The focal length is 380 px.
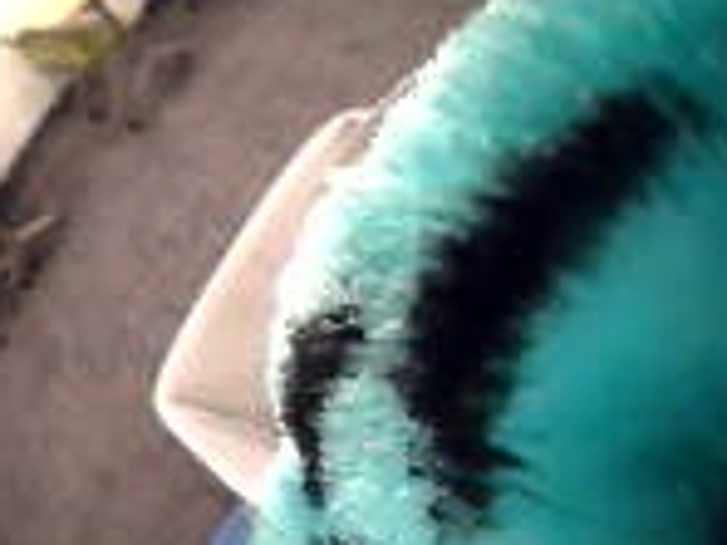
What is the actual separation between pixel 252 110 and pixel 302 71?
0.311 meters

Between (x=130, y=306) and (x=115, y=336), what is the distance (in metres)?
0.148

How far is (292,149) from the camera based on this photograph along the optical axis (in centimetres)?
157.4

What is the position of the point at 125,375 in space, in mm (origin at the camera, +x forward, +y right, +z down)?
(1274, -929, 402)

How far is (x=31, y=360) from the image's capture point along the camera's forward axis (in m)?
1.392

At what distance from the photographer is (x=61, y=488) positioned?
1.091m

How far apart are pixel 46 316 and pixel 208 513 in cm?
138.4

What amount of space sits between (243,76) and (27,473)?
2.344 meters

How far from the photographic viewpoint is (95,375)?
129.7cm

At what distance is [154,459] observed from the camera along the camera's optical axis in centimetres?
111.7

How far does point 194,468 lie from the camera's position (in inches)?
42.86

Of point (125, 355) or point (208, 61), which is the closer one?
point (125, 355)

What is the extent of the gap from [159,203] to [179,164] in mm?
228

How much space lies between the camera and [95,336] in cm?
137.5

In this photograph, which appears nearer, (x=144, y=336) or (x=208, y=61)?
(x=144, y=336)

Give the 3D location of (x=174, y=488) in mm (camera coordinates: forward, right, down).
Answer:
(1062, -606, 753)

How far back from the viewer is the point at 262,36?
1.989 metres

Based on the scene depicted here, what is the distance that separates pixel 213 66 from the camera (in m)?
1.975

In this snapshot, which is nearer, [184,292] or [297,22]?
[184,292]

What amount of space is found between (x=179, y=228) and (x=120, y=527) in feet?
4.240

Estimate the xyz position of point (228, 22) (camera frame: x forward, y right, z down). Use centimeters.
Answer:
(216.4, -69.3, -164.1)
